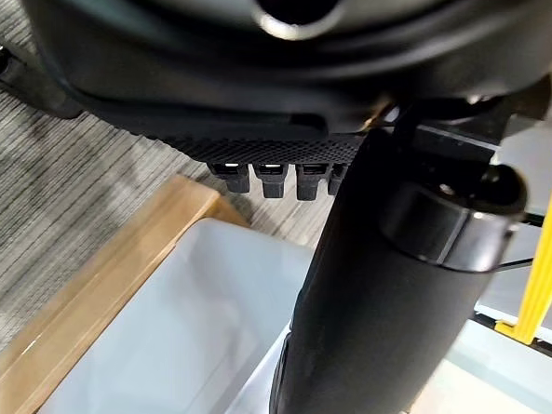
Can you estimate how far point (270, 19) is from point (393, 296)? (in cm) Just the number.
5.1
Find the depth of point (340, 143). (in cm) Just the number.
8.2
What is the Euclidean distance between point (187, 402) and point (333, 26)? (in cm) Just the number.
31.0
